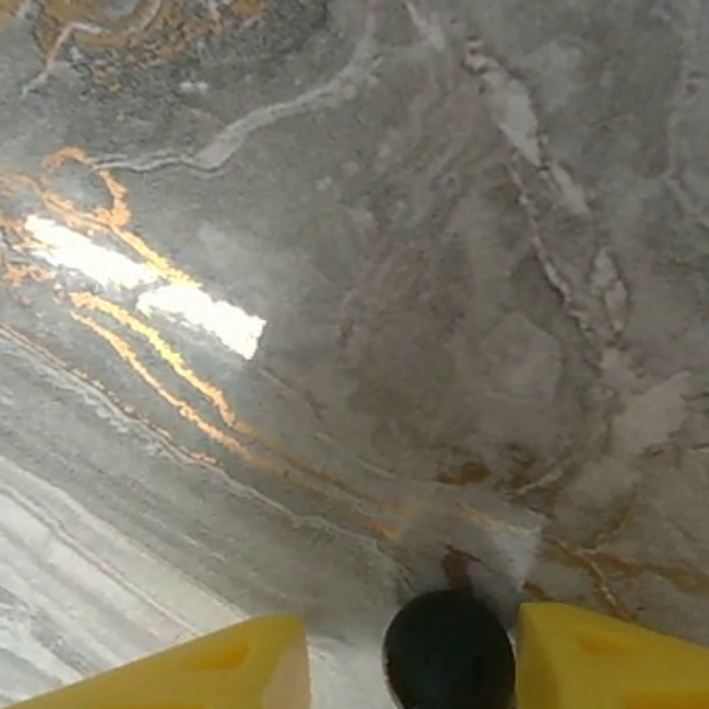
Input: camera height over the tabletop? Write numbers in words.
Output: Seven centimetres
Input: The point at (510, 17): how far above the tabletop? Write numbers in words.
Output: Zero centimetres
